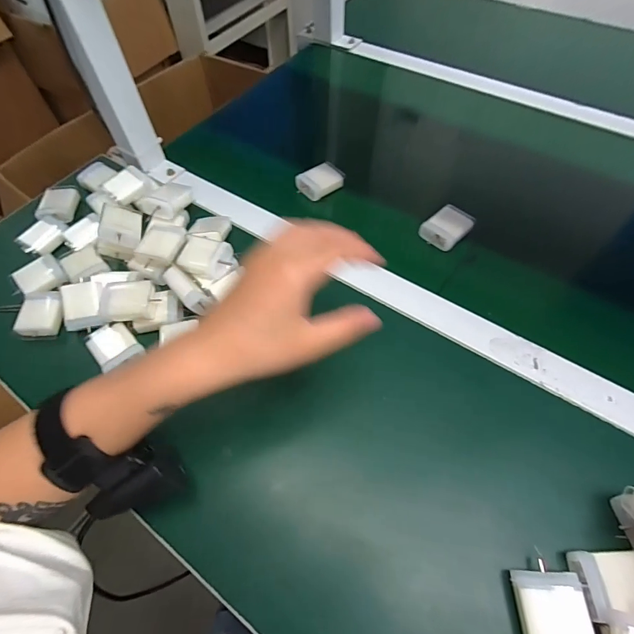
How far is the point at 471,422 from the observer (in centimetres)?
36.9

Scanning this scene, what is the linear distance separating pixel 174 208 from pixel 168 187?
0.039m

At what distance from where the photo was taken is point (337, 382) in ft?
1.331

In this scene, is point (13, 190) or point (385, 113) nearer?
point (13, 190)

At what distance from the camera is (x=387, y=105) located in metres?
1.740

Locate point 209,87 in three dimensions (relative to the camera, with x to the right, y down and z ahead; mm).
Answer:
(-316, -663, 1143)

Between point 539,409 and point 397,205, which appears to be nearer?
point 539,409

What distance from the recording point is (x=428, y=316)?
39.3 centimetres

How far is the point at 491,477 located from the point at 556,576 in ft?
0.313

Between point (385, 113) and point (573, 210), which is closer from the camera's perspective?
point (573, 210)

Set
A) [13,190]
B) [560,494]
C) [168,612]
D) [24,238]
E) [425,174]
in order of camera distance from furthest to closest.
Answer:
[425,174], [13,190], [24,238], [168,612], [560,494]

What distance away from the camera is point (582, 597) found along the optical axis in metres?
0.244

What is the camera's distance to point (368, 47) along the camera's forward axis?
71.9 centimetres

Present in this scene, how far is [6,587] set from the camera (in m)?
0.180

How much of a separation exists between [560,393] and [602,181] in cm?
112.5

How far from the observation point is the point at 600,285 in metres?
1.240

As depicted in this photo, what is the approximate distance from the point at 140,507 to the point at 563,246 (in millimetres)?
1469

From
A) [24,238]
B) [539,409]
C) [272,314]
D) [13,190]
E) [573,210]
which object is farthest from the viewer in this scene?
[573,210]

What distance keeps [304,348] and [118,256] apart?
302 millimetres

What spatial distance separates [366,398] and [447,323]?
0.116 m

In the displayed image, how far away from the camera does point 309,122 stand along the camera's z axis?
0.825 meters

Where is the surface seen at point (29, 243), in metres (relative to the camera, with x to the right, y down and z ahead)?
(-0.352, -0.088, 0.454)

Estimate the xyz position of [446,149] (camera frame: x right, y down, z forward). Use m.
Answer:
(0.530, -0.676, 1.620)
